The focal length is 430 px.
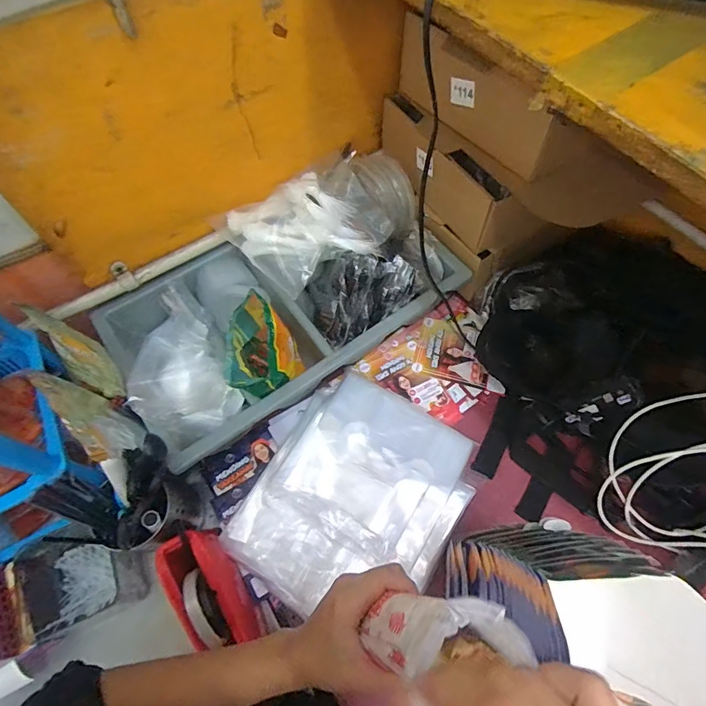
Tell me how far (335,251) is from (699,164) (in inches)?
17.05

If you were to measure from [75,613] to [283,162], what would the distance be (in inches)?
27.22

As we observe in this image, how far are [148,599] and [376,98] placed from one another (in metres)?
0.803

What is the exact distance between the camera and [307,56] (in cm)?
56.0

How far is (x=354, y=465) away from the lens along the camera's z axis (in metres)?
0.565

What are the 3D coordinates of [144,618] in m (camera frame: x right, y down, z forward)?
(-0.285, 0.362, 0.593)

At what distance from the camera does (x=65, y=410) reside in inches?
19.21

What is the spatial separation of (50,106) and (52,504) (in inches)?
16.47

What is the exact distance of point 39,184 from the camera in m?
0.476

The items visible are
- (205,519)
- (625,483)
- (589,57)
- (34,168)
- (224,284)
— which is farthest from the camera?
(224,284)

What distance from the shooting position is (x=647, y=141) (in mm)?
286

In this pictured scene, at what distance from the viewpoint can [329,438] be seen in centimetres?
57.9

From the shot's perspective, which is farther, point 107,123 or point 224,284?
point 224,284

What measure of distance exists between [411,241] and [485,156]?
0.491 feet

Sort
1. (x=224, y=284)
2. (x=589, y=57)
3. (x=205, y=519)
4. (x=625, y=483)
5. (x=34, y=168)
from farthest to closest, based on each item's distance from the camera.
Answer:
1. (x=224, y=284)
2. (x=205, y=519)
3. (x=625, y=483)
4. (x=34, y=168)
5. (x=589, y=57)

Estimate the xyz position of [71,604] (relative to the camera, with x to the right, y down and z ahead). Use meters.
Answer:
(-0.374, 0.335, 0.579)

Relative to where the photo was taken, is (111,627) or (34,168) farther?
(111,627)

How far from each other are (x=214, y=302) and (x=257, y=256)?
0.113 metres

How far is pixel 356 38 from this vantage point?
1.911ft

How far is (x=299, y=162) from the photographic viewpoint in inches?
27.04

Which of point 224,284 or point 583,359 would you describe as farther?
point 224,284

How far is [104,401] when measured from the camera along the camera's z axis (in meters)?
0.549

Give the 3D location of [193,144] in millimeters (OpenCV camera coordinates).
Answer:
(-206, -270, 561)
